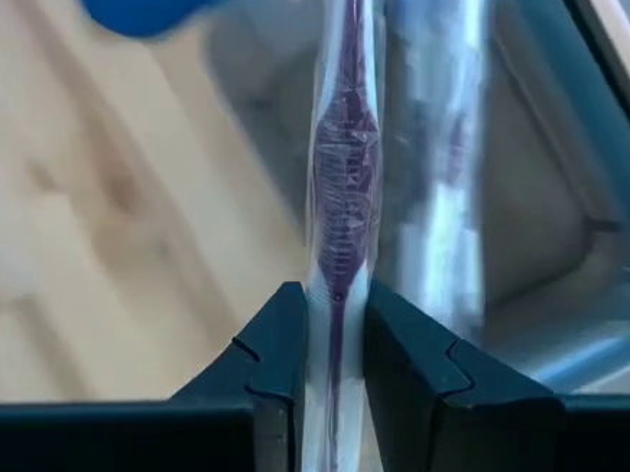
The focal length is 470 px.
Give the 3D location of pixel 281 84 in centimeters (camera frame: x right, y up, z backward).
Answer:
(-1.9, 8.3, -25.6)

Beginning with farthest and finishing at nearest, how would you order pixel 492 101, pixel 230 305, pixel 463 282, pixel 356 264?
1. pixel 230 305
2. pixel 492 101
3. pixel 463 282
4. pixel 356 264

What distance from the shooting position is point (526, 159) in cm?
25.0

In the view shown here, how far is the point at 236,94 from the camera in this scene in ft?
0.85

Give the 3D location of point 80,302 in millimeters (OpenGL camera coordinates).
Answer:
(-139, -39, -273)

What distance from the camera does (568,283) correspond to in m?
0.25

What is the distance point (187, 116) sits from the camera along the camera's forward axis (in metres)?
0.26

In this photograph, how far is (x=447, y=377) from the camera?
0.07 m

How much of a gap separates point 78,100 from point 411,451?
265 millimetres

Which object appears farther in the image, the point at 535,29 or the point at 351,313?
the point at 535,29

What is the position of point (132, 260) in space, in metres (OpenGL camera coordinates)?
(-0.106, -0.014, -0.270)

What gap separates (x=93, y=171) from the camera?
0.872ft

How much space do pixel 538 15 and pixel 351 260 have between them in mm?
194

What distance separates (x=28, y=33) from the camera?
10.23 inches

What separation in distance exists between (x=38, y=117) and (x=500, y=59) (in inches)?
10.17

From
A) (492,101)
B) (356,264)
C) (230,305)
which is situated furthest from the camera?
(230,305)

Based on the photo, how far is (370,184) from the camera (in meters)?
0.09

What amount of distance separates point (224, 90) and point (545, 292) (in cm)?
20.5

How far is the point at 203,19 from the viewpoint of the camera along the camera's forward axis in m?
0.26

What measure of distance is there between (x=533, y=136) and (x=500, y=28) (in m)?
0.06

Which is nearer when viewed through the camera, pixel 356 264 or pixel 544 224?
pixel 356 264

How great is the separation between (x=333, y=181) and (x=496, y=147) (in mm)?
186

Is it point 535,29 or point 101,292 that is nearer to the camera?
point 535,29
